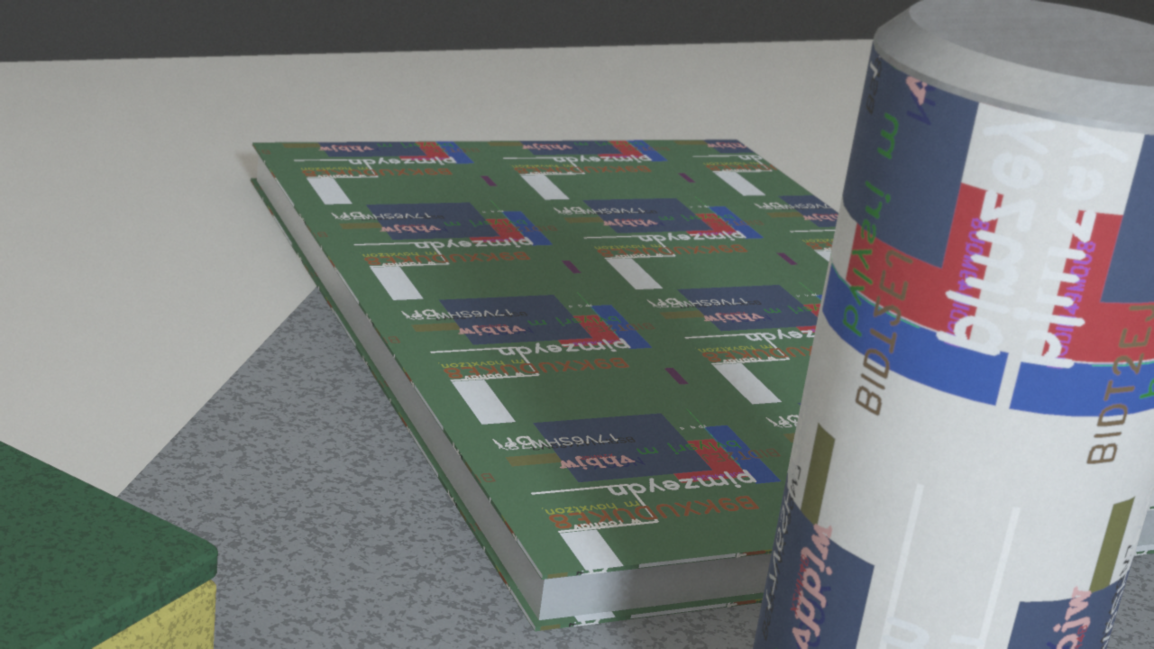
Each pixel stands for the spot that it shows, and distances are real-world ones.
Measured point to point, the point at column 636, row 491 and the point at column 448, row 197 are 0.17 meters apart.
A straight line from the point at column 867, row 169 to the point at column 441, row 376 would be 0.18 meters long.
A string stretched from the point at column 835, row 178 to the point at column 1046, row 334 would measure 0.39 meters.
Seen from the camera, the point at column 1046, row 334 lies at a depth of 0.23 meters.
